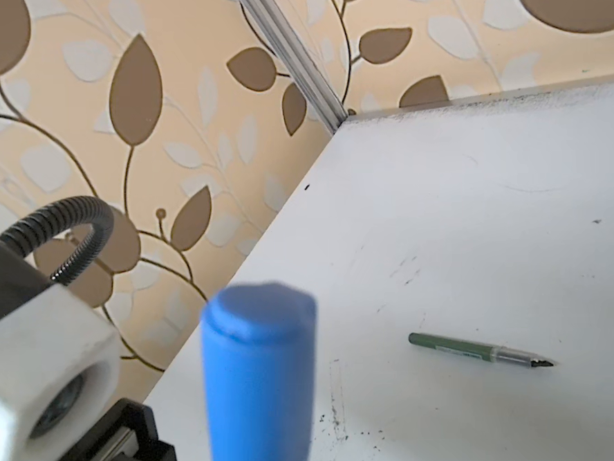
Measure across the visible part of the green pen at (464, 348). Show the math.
Real size: about 11.9 cm
Endpoints: (408, 338), (554, 364)
Apparent size = sqrt((554 - 408)^2 + (364 - 338)^2) = 148 px
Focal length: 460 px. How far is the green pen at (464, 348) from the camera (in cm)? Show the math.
Distance = focal length * real size / apparent size = 460 * 11.9 / 148 = 37.0 cm
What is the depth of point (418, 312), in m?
0.46
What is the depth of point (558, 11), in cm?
50.6
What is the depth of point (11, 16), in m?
0.61
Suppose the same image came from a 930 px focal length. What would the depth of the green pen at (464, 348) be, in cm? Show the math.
Distance = focal length * real size / apparent size = 930 * 11.9 / 148 = 74.8 cm
